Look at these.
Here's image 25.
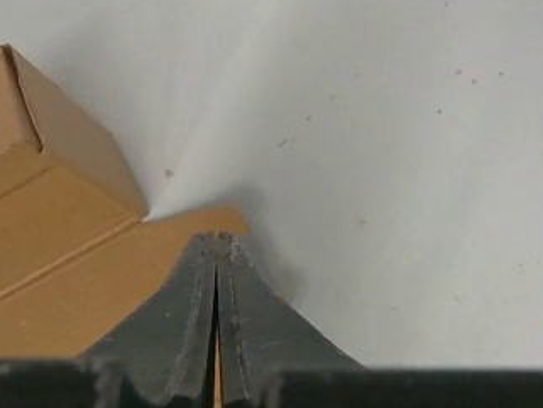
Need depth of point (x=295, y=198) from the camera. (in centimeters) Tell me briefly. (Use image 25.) I'd say 30.3cm.
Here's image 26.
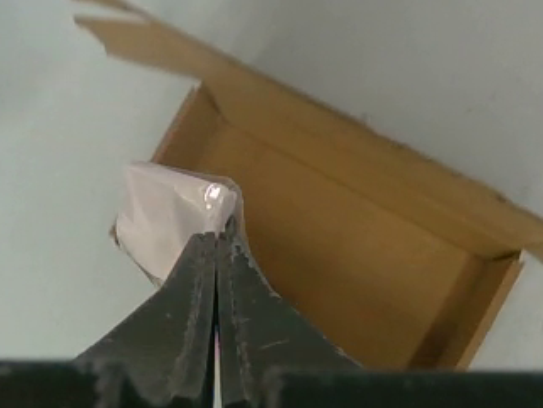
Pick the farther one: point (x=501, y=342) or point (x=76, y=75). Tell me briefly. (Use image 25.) It's point (x=76, y=75).
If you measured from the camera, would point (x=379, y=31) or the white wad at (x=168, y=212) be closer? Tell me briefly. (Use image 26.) That's the white wad at (x=168, y=212).
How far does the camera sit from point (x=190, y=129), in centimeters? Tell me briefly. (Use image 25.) Estimated at 32.0cm.
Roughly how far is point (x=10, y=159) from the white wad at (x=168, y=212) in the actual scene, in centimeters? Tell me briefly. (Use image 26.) approx 27.7cm
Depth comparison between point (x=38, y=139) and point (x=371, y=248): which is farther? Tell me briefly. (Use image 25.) The farther one is point (x=371, y=248).
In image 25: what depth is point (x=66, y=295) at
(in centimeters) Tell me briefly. About 30.9cm from the camera.
